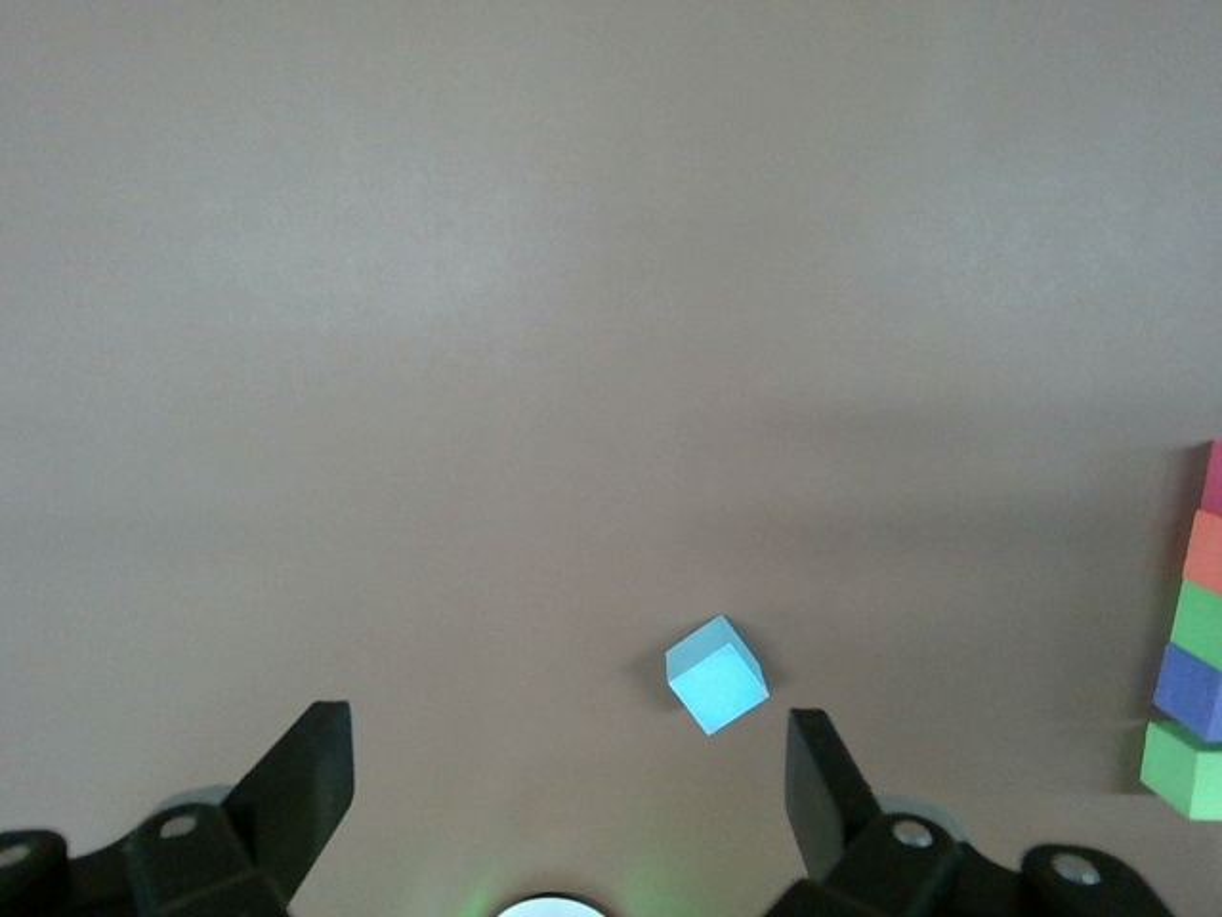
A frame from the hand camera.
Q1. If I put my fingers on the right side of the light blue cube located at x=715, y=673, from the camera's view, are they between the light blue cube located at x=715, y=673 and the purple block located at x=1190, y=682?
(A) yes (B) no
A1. (A) yes

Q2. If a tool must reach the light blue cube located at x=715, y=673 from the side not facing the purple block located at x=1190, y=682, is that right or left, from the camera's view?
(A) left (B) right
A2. (A) left

